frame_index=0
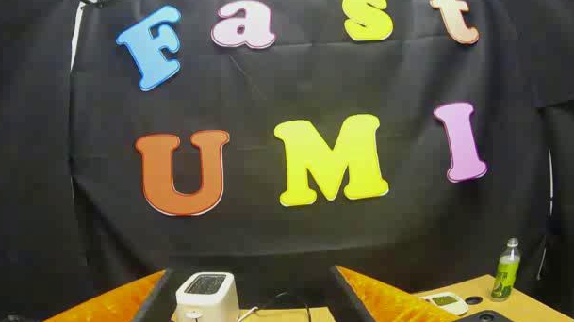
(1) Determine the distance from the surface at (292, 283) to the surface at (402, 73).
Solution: It comes to 33.7 inches.
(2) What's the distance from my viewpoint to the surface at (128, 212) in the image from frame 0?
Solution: That's 33.5 inches.
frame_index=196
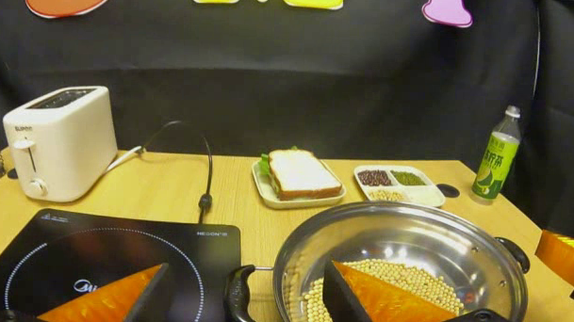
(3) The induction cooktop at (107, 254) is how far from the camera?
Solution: I'd say 9.8 inches.
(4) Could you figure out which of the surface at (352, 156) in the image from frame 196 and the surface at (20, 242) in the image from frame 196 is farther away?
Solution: The surface at (352, 156) in the image from frame 196, I'd say.
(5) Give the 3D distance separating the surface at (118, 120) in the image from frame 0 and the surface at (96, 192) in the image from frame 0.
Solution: roughly 11.3 inches
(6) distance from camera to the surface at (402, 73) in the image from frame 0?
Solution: The depth is 37.1 inches.
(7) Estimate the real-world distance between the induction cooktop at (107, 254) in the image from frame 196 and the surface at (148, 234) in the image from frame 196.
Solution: I'd say 2.1 inches.
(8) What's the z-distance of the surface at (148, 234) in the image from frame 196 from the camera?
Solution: Roughly 11.3 inches.
